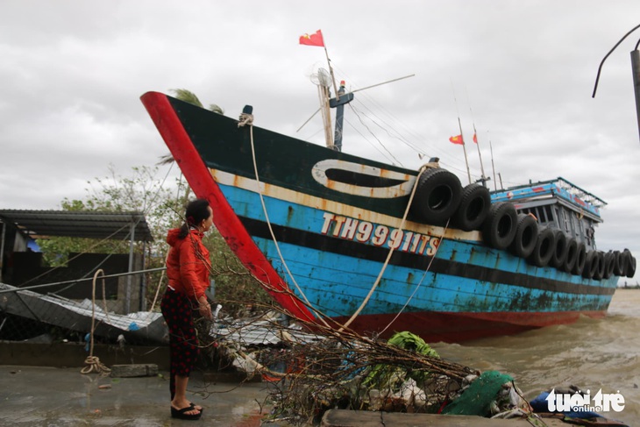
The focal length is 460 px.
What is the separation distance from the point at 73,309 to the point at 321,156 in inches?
133

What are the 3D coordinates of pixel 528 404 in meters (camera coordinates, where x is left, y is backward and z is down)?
(-1.14, -2.49, 1.04)

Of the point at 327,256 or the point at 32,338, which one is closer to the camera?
the point at 32,338

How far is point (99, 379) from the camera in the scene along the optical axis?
3.63 meters

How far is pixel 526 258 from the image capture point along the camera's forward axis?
28.6ft

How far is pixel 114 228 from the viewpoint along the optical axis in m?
7.71

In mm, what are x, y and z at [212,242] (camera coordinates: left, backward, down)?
(2871, -12188, 773)

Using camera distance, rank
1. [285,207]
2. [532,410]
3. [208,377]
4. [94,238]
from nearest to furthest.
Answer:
1. [532,410]
2. [208,377]
3. [285,207]
4. [94,238]

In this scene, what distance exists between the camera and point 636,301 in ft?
117

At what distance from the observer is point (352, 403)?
268 centimetres

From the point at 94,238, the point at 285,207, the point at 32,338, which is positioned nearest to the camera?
the point at 32,338

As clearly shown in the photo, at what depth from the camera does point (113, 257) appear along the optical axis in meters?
7.84

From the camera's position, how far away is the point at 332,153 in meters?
6.14

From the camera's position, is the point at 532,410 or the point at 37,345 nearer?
the point at 532,410

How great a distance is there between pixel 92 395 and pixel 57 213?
4.78 m

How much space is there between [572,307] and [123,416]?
468 inches

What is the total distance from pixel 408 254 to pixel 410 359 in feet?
13.4

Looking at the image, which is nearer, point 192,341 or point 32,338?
point 192,341

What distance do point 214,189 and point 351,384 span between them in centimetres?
352

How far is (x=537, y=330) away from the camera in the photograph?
10.1 m

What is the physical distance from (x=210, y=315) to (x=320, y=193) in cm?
356

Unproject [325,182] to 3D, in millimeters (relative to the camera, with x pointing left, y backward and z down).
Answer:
(-76, -6082, -409)

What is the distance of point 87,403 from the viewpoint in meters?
2.86
